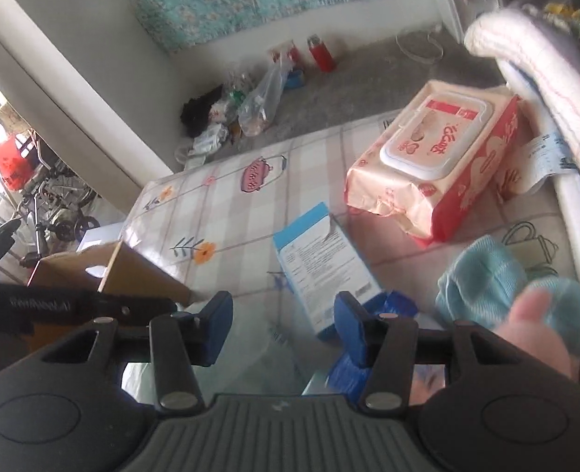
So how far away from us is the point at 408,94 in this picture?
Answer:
118 cm
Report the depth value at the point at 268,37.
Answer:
158 cm
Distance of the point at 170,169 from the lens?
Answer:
168 cm
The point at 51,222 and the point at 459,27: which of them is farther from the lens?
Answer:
the point at 51,222
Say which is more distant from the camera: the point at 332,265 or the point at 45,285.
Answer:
the point at 45,285
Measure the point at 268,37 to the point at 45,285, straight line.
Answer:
158 cm
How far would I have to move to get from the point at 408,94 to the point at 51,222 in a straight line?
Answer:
215 cm
